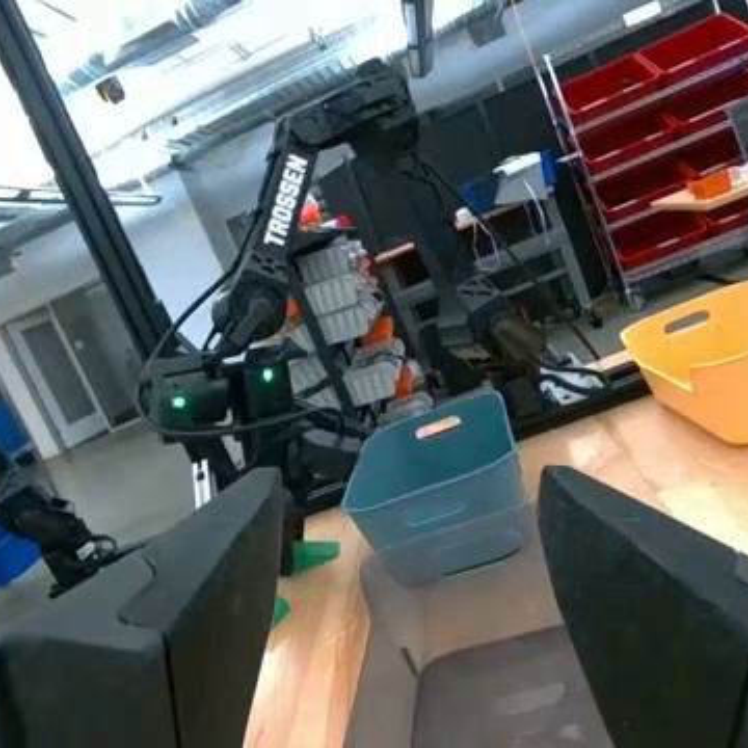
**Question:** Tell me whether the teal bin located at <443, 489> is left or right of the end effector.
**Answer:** The answer is right.

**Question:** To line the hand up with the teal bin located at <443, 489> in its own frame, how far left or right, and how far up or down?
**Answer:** Move 5.8cm to the right and 18.5cm down.

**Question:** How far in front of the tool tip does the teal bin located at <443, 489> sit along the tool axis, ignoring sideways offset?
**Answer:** 32.2cm.

